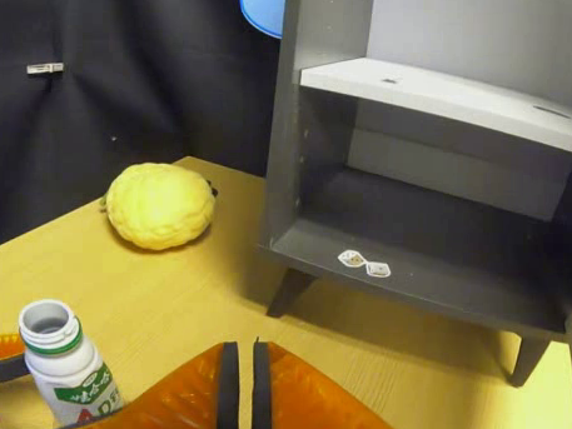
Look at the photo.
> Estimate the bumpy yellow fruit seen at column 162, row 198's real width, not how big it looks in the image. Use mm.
It's about 183 millimetres across.
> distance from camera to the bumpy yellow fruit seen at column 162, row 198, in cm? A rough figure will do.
About 63 centimetres from the camera.
